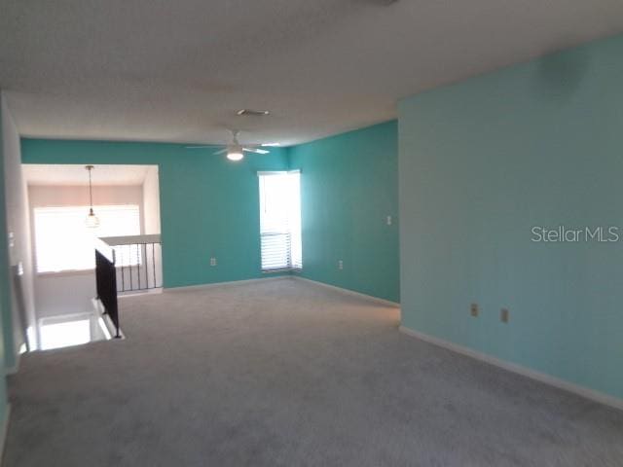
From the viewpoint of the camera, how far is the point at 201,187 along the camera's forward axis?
755 centimetres

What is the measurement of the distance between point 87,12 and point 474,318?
3.57 meters

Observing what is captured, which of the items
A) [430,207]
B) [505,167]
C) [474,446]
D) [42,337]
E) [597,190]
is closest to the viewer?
[474,446]

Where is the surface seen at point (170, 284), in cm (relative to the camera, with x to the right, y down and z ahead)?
(-222, 80, 736)

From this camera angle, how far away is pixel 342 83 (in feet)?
12.8

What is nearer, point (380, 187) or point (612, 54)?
point (612, 54)

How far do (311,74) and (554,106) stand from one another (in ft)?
5.88

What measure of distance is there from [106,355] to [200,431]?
76.5 inches

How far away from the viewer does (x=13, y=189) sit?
15.3ft

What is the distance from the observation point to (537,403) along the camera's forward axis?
10.3 feet

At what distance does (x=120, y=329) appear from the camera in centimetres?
525

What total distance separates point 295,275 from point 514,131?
526 cm

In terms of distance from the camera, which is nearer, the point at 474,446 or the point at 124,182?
the point at 474,446

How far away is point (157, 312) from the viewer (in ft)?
19.8

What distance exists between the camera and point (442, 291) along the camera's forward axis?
14.3ft

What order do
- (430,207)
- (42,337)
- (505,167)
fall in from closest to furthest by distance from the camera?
(505,167), (430,207), (42,337)

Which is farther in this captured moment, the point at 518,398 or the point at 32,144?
the point at 32,144

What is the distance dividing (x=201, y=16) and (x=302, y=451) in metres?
2.43

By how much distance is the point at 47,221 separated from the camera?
28.2 ft

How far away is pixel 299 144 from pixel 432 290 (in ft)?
13.7

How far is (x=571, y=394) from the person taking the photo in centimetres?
326

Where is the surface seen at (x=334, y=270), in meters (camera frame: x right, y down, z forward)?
(0.35, 0.58, 7.19)

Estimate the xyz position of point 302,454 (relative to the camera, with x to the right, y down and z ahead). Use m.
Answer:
(-0.05, 1.23, 2.59)
